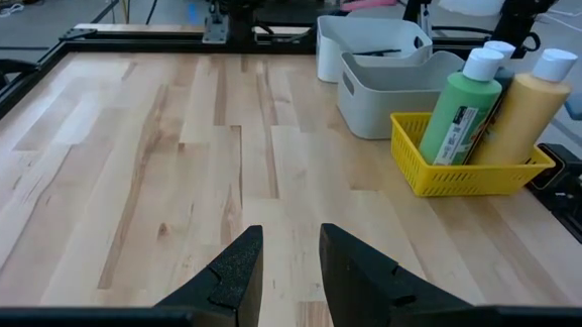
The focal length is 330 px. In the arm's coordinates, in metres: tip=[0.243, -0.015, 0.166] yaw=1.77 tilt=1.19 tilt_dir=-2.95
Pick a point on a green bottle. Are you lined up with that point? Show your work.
Green bottle: at (471, 93)
Going straight down, the gripper lands: below the image
Error right in the image ≈ 0.188 m
Error up in the image ≈ 0.215 m
Image right, in the arm's axes = (cos(yaw), sin(yaw)) = (cos(1.77), sin(1.77)) = (-0.198, 0.980)
Image up, in the arm's axes = (-sin(yaw), cos(yaw)) = (-0.980, -0.198)
Move = error right * image right + error up * image up = 0.188 * (-0.198, 0.980) + 0.215 * (-0.980, -0.198) = (-0.248, 0.142) m
Goal = tip + move = (0.243, -0.015) + (-0.248, 0.142) = (-0.005, 0.127) m
Distance to move = sqrt((-0.248)^2 + 0.142^2) = 0.286 m
Lined up (within 0.02 m)? 0.286 >= 0.02, so no
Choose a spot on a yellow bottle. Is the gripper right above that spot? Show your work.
Yellow bottle: at (538, 91)
Going straight down, the gripper lands: below the image
Error right in the image ≈ 0.256 m
Error up in the image ≈ 0.221 m
Image right, in the arm's axes = (cos(yaw), sin(yaw)) = (cos(1.77), sin(1.77)) = (-0.198, 0.980)
Image up, in the arm's axes = (-sin(yaw), cos(yaw)) = (-0.980, -0.198)
Move = error right * image right + error up * image up = 0.256 * (-0.198, 0.980) + 0.221 * (-0.980, -0.198) = (-0.267, 0.207) m
Goal = tip + move = (0.243, -0.015) + (-0.267, 0.207) = (-0.024, 0.192) m
Distance to move = sqrt((-0.267)^2 + 0.207^2) = 0.338 m
Lined up (within 0.02 m)? 0.338 >= 0.02, so no
